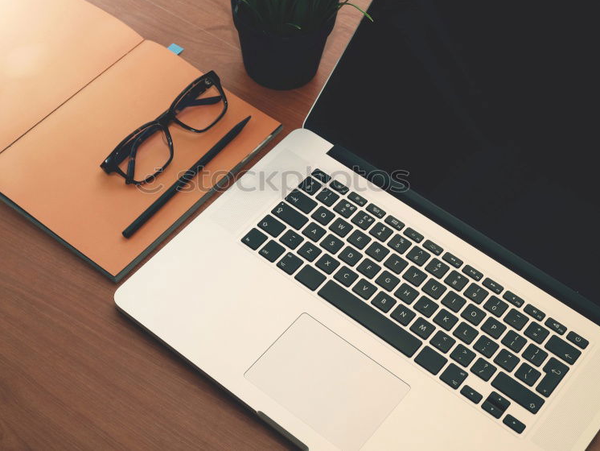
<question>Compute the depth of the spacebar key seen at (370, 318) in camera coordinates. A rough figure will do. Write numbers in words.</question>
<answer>seventy-one centimetres</answer>
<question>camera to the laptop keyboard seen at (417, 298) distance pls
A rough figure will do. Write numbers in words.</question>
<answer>seventy-two centimetres</answer>
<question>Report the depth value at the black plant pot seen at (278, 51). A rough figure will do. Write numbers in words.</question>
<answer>eighty centimetres</answer>
